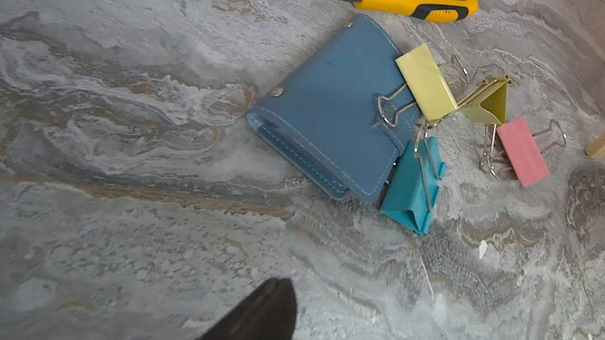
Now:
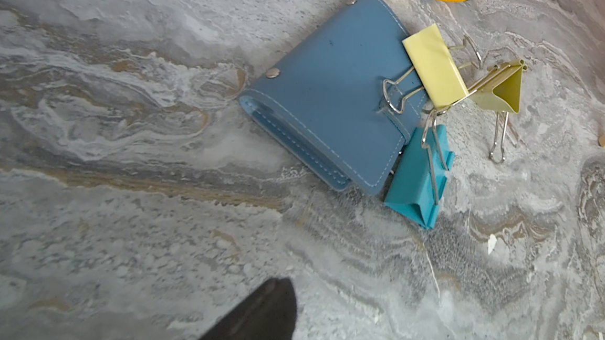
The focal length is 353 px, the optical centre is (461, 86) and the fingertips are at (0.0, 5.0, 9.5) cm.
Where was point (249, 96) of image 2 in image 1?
[255, 113]
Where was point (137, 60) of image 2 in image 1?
[153, 82]
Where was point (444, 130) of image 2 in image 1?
[435, 142]
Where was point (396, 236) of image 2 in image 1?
[391, 242]
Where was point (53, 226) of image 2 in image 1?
[81, 234]
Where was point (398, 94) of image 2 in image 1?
[392, 109]
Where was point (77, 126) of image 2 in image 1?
[101, 143]
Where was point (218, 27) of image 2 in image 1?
[226, 51]
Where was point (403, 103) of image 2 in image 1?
[397, 117]
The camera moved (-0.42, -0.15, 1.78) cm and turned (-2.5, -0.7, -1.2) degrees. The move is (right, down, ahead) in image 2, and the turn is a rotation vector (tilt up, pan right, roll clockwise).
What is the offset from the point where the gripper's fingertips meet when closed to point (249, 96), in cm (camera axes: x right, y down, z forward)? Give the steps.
Same point in image 1: (255, 113)
Lens distortion: small
With the camera's turn undone = (255, 113) rotated by (2.5, 0.7, 1.2) degrees = (261, 93)
Shift in x = 261 - 249 = 12 px
Pixels from centre = 261 - 461 = -200 px
Depth = (focal length * move right - pixels from centre * move ahead) / shift = (353 * (-0.42) - (-200) * 1.78) / 12 = (-148.26 - (-356)) / 12 = 207.74 / 12 = 17.3 cm
Right of the camera = (x - centre x) * depth / focal length = (249 - 461) * 17.3 / 353 = -10.4 cm
Down from the camera = (y - centre y) * depth / focal length = (96 - 86) * 17.3 / 353 = 0.5 cm
From the fingertips = (right, down, depth) - fingertips = (-10.4, 0.5, 17.3) - (0.0, 5.0, 9.5) = (-10.4, -4.5, 7.8) cm
Between the fingers? no
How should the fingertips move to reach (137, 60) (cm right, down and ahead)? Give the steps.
Same point in image 1: (153, 82)
Lens distortion: small
With the camera's turn undone = (153, 82) rotated by (2.5, 0.7, 1.2) degrees = (160, 60)
Shift in x = 160 - 137 = 23 px
Pixels from centre = 160 - 461 = -301 px
Depth = (focal length * move right - pixels from centre * move ahead) / shift = (353 * (-0.42) - (-301) * 1.78) / 23 = (-148.26 - (-535.78)) / 23 = 387.52 / 23 = 16.8 cm
Right of the camera = (x - centre x) * depth / focal length = (137 - 461) * 16.8 / 353 = -15.4 cm
Down from the camera = (y - centre y) * depth / focal length = (60 - 86) * 16.8 / 353 = -1.2 cm
From the fingertips = (right, down, depth) - fingertips = (-15.4, -1.2, 16.8) - (0.0, 5.0, 9.5) = (-15.4, -6.2, 7.3) cm
Between the fingers? no
